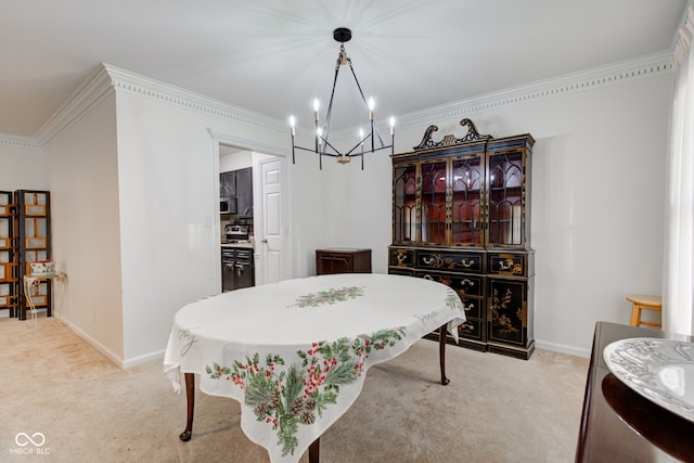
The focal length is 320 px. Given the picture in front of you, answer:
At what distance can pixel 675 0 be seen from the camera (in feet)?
6.03

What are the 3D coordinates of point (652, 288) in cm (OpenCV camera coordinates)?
(244, 46, 259)

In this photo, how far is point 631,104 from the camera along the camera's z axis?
2.64 metres

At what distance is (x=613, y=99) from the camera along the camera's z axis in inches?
107

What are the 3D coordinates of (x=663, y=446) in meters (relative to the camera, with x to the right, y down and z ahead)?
(0.56, 0.38, 0.57)

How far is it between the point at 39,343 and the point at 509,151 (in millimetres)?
5043

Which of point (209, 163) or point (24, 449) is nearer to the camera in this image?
point (24, 449)

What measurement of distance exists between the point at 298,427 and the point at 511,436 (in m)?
1.37

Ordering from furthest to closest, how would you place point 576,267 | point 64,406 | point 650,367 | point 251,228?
point 251,228 → point 576,267 → point 64,406 → point 650,367

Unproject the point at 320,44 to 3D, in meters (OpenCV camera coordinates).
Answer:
(-0.19, -1.31, 2.28)

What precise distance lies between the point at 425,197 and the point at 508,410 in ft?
6.76

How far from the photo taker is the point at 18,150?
175 inches

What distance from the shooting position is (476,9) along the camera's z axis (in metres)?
1.92

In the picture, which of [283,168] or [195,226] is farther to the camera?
[283,168]

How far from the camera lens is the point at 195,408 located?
2109 mm

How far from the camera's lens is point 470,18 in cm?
201

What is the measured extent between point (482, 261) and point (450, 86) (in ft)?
5.44

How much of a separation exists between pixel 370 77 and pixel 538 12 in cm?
126

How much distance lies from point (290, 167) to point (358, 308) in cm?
282

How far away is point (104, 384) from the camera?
2459 mm

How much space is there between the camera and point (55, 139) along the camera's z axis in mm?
4020

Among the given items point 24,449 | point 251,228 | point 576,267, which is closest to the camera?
point 24,449

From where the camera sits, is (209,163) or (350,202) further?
(350,202)
